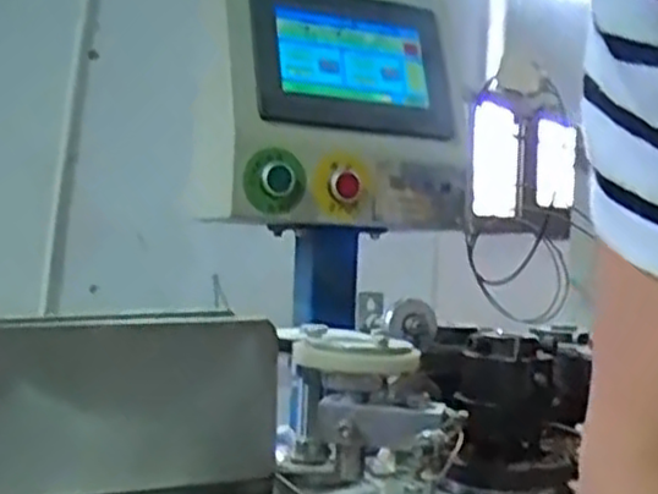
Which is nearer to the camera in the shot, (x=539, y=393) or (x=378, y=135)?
(x=539, y=393)

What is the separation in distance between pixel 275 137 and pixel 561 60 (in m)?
0.322

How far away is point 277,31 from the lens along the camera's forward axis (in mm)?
820

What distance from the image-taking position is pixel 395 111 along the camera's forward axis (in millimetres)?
847

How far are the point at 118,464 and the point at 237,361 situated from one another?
92 mm

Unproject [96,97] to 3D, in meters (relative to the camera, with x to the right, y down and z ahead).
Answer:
(-0.535, -0.344, 2.042)

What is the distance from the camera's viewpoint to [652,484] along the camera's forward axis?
0.263 m

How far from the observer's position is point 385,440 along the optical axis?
542mm

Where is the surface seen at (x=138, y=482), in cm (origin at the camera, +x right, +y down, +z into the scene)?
(-11.4, 14.1, 53.0)

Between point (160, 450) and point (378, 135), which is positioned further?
point (378, 135)

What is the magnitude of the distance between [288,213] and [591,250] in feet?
1.002

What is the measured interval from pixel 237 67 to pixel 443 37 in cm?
23.1

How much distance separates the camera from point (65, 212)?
5.860 feet

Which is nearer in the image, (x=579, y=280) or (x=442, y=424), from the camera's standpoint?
(x=442, y=424)

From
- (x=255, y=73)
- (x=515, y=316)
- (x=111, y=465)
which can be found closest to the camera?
(x=111, y=465)

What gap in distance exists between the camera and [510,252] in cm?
88.6

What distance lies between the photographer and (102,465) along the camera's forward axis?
0.520 metres

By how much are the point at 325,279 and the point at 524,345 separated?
0.948 ft

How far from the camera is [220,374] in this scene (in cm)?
53.6

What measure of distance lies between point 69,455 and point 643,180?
1.240 ft

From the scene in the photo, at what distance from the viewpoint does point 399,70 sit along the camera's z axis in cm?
85.9

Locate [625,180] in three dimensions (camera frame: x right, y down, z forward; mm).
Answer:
(88, -20, 262)

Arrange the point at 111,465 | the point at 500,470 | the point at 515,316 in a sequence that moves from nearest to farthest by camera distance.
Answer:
1. the point at 111,465
2. the point at 500,470
3. the point at 515,316
